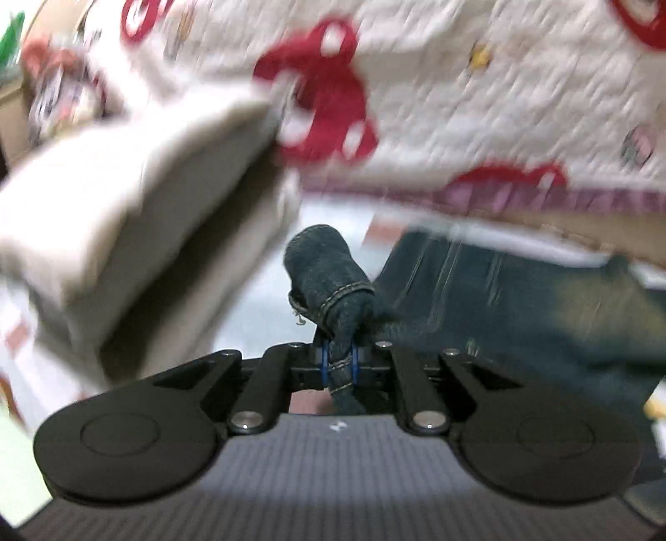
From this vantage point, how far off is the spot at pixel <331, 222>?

Roughly 50.1 cm from the viewpoint.

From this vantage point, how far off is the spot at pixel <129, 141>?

Roughly 22.9 cm from the viewpoint.

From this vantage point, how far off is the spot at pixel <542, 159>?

Roughly 34.2 cm from the viewpoint.

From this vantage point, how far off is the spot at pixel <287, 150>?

Roughly 50.7 cm from the viewpoint.

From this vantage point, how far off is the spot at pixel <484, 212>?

Roughly 42.3 cm from the viewpoint.

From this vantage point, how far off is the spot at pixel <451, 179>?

Roughly 42.2 cm from the viewpoint.

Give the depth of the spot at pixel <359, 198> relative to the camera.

50.2 cm from the camera.

